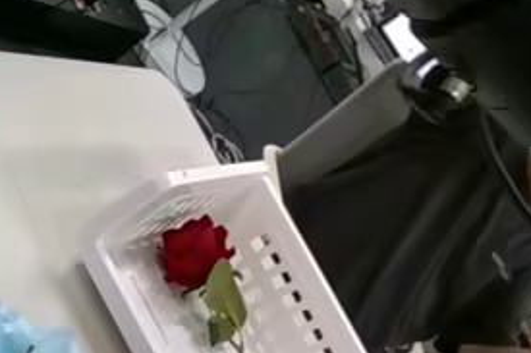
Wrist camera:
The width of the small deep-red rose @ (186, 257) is 7.3 centimeters.
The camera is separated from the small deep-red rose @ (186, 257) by 76.1 centimeters.
